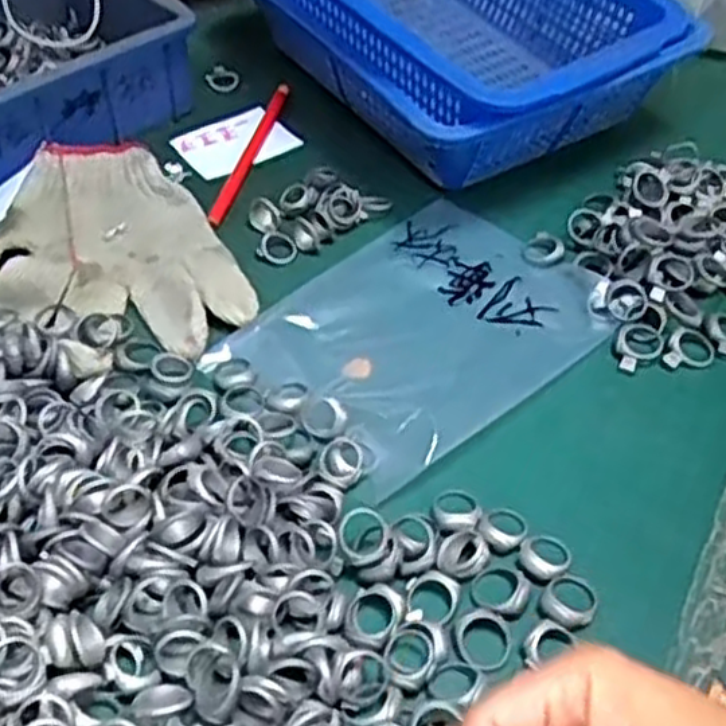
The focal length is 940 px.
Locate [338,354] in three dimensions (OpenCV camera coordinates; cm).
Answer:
(-1.3, -0.5, 50.6)

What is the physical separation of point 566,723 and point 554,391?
0.22 m

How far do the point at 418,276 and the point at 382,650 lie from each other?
0.23 meters

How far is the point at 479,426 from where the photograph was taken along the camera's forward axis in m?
0.46

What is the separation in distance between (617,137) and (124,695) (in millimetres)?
486

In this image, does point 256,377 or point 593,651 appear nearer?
point 593,651

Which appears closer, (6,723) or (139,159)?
(6,723)

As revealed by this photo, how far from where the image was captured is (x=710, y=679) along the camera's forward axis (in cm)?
37.9

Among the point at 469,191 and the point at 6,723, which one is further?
the point at 469,191

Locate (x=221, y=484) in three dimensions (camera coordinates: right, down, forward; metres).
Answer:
(-0.064, 0.055, 0.433)

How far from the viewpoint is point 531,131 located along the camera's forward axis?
1.927 feet

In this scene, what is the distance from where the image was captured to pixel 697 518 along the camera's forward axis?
43.4 cm

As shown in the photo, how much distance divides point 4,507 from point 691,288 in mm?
369

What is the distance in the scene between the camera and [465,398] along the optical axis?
0.47m

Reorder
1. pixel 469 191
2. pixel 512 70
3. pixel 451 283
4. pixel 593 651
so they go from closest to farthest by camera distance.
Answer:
pixel 593 651
pixel 451 283
pixel 469 191
pixel 512 70

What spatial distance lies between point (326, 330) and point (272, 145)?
0.20 meters

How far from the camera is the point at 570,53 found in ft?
2.20

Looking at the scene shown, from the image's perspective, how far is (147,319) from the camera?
520 mm

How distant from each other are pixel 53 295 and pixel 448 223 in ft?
0.78

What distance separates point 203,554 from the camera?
0.40m

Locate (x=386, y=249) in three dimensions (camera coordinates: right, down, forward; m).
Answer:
(0.014, -0.069, 0.564)

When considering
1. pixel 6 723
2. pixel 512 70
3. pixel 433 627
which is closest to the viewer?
pixel 6 723

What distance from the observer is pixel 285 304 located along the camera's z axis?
0.53 metres
